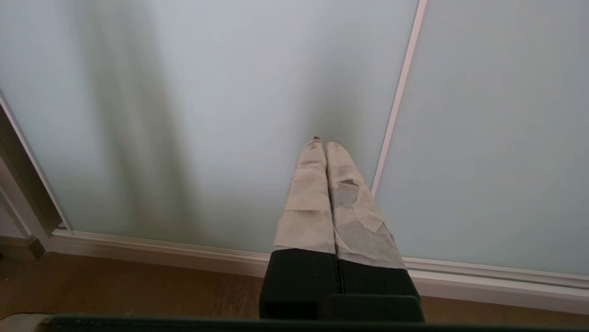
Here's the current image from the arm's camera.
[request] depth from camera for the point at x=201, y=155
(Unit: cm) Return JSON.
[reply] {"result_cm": 67.1}
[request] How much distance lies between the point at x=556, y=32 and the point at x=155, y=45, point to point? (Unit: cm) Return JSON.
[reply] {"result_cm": 67.7}
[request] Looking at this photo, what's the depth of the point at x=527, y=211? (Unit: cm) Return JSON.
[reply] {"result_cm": 69.0}
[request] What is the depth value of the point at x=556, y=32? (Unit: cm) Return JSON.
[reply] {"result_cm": 47.4}
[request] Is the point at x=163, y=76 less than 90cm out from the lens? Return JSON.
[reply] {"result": true}
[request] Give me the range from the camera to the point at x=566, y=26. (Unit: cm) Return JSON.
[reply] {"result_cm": 46.7}
